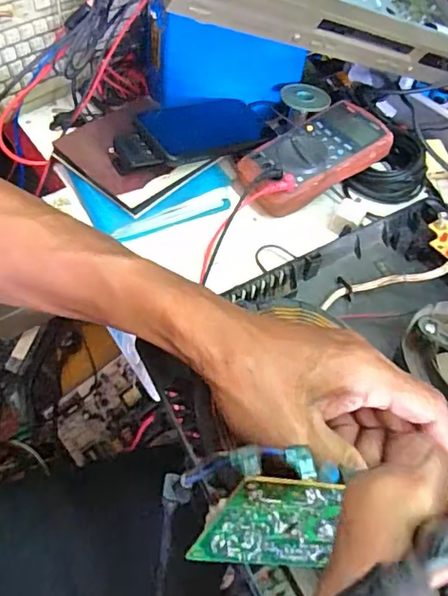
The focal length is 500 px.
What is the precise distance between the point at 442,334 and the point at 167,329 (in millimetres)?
234

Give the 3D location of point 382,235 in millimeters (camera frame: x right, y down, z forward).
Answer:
(155, -67, 503)

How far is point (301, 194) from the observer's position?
511 millimetres

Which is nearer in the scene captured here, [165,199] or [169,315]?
[169,315]

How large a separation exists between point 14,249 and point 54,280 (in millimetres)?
34

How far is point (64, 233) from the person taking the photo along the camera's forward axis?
330mm

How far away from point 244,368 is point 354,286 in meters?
0.202

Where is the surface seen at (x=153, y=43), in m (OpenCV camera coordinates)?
(-0.094, -0.330, 0.583)

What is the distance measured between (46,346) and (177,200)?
16.58 inches

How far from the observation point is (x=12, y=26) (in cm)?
48.8

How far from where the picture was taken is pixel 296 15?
393mm

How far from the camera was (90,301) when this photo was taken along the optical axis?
1.087ft

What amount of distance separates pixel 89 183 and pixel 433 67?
1.290 ft

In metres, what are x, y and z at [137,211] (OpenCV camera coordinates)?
(-0.083, -0.086, 0.474)

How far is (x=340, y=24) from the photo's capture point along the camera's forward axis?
419mm

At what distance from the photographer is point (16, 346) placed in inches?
31.39

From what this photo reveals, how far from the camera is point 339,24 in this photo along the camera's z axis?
1.374 ft

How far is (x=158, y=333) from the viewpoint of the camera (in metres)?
0.323

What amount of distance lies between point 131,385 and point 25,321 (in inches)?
7.27
